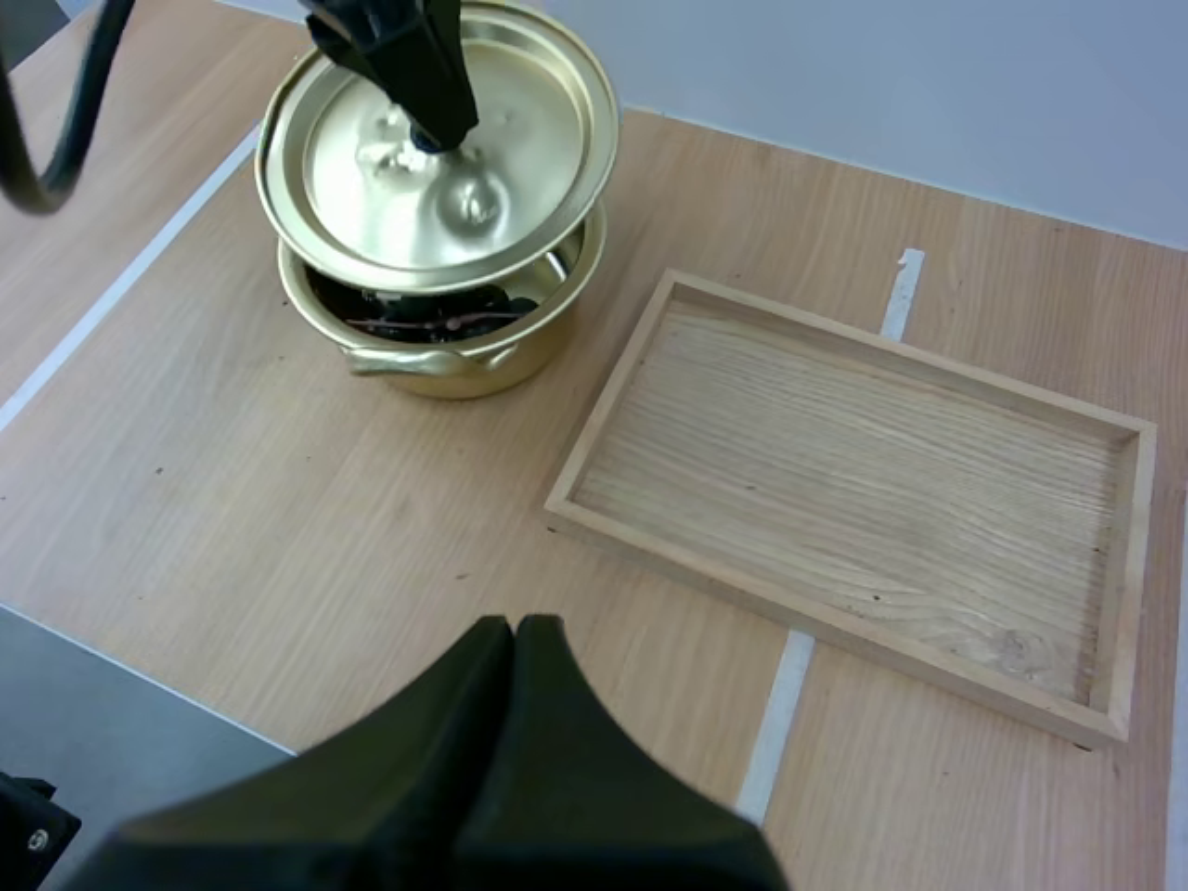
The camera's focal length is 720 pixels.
If the lid @ (381,214) slid sideways at a constant speed, which way, left or right, would get it out of the photo later?
A: right
B: left
Answer: A
If you read the image row by row starting at the bottom edge, which of the pot handle @ (435,362) or the lid @ (381,214) comes up first?
A: the pot handle
B: the lid
Answer: A
If this photo were rotated 180 degrees, which would then sit nearer the bottom edge, the lid @ (381,214) or the pot handle @ (435,362)?
A: the lid
B: the pot handle
Answer: A
